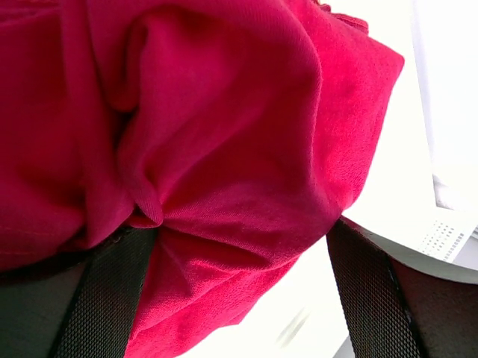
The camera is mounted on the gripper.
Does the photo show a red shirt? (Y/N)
Y
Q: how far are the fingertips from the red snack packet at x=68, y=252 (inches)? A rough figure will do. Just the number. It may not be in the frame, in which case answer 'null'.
null
